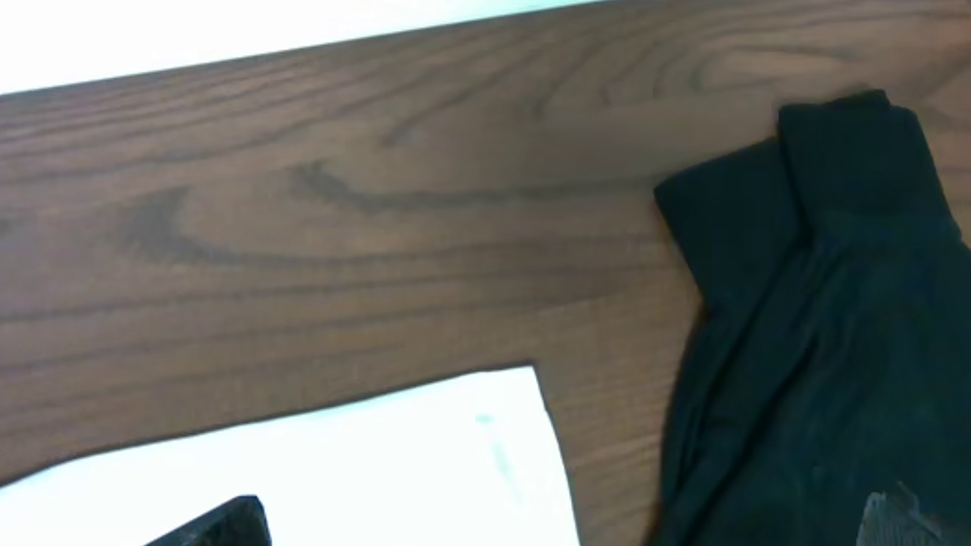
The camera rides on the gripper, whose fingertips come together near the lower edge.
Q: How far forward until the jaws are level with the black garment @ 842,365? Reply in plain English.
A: Roughly 7.1 inches ahead of the tips.
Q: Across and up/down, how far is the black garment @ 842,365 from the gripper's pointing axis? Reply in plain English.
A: The gripper should go 5.3 inches right and 2.6 inches down.
